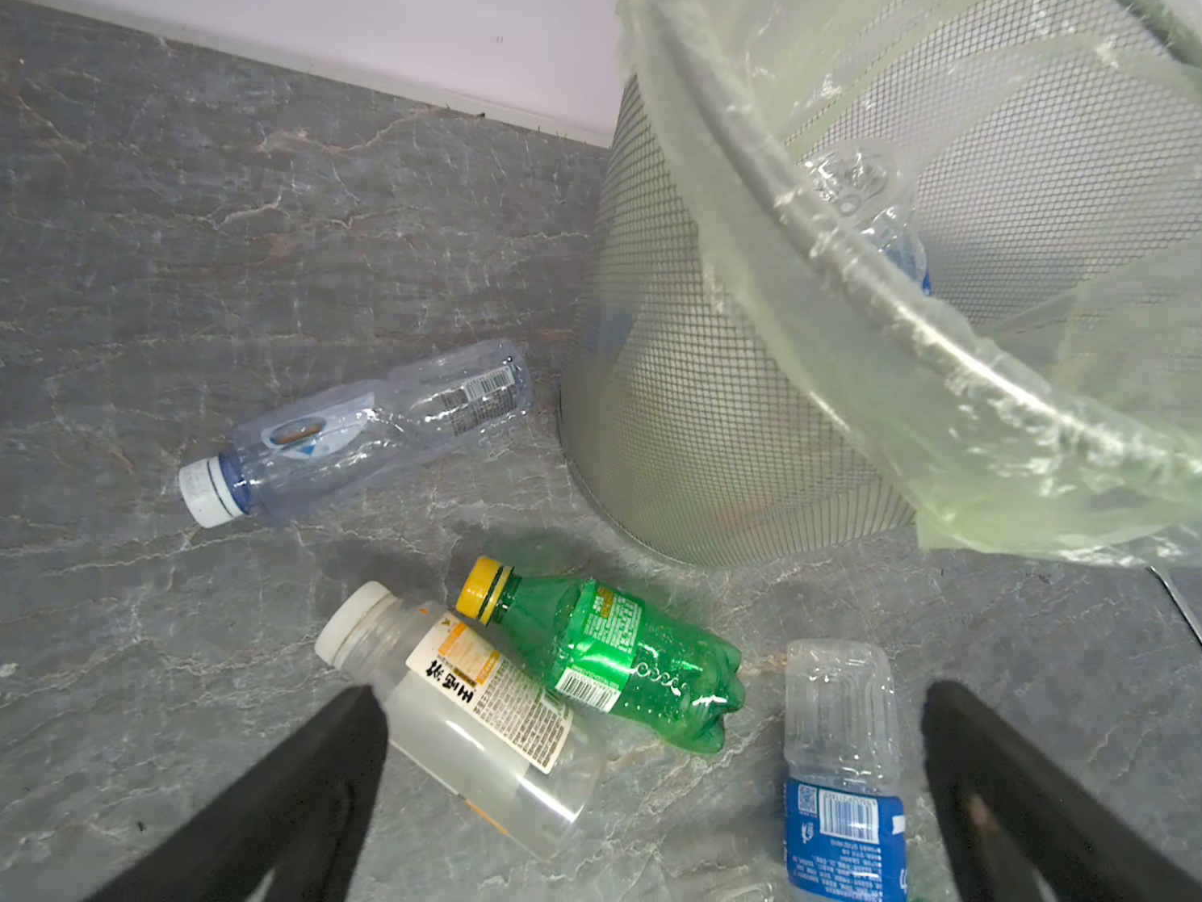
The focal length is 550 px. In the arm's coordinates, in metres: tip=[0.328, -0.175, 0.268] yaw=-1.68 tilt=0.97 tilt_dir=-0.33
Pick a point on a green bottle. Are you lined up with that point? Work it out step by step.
Green bottle: pixel (624, 657)
Going straight down, the gripper lands at: (507, 715)
Error right in the picture ≈ 0.056 m
Error up in the picture ≈ 0.024 m
Picture right, in the arm's axes = (cos(yaw), sin(yaw)) = (cos(-1.68), sin(-1.68)) = (-0.109, -0.994)
Picture up, in the arm's axes = (-sin(yaw), cos(yaw)) = (0.994, -0.109)
Move = error right * picture right + error up * picture up = 0.056 * (-0.109, -0.994) + 0.024 * (0.994, -0.109) = (0.018, -0.058) m
Goal = tip + move = (0.328, -0.175) + (0.018, -0.058) = (0.346, -0.233) m
Distance to move = sqrt(0.018^2 + (-0.058)^2) = 0.061 m
Lined up (within 0.02 m)? 0.061 >= 0.02, so no
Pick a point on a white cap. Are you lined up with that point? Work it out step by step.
White cap: pixel (204, 489)
Going straight down, the gripper lands at: (507, 715)
Error right in the picture ≈ -0.156 m
Error up in the picture ≈ 0.094 m
Picture right, in the arm's axes = (cos(yaw), sin(yaw)) = (cos(-1.68), sin(-1.68)) = (-0.109, -0.994)
Picture up, in the arm's axes = (-sin(yaw), cos(yaw)) = (0.994, -0.109)
Move = error right * picture right + error up * picture up = -0.156 * (-0.109, -0.994) + 0.094 * (0.994, -0.109) = (0.110, 0.145) m
Goal = tip + move = (0.328, -0.175) + (0.110, 0.145) = (0.438, -0.030) m
Distance to move = sqrt(0.110^2 + 0.145^2) = 0.182 m
Lined up (within 0.02 m)? 0.182 >= 0.02, so no
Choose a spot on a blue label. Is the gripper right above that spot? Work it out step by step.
Blue label: pixel (844, 829)
Going straight down, the gripper lands at: (507, 715)
Error right in the picture ≈ 0.179 m
Error up in the picture ≈ -0.052 m
Picture right, in the arm's axes = (cos(yaw), sin(yaw)) = (cos(-1.68), sin(-1.68)) = (-0.109, -0.994)
Picture up, in the arm's axes = (-sin(yaw), cos(yaw)) = (0.994, -0.109)
Move = error right * picture right + error up * picture up = 0.179 * (-0.109, -0.994) + (-0.052) * (0.994, -0.109) = (-0.071, -0.172) m
Goal = tip + move = (0.328, -0.175) + (-0.071, -0.172) = (0.257, -0.347) m
Distance to move = sqrt((-0.071)^2 + (-0.172)^2) = 0.186 m
Lined up (within 0.02 m)? 0.186 >= 0.02, so no
